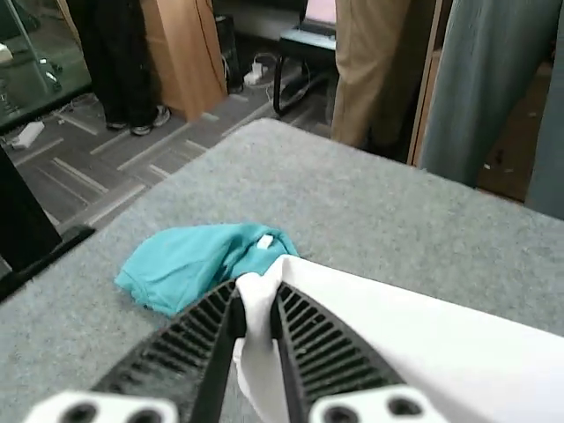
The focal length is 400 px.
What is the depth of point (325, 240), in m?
0.509
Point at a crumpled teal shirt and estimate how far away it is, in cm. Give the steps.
Pixel: (198, 260)
Edge pixels: (127, 291), (267, 226)
Apparent span = √((267 − 127)² + (291 − 226)²) = 154 px
True span ≈ 17.8 cm
Distance = focal length × true span ÷ apparent span = 400 × 17.8 ÷ 154 = 46.2 cm
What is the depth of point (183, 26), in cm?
183.8
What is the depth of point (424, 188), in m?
0.557
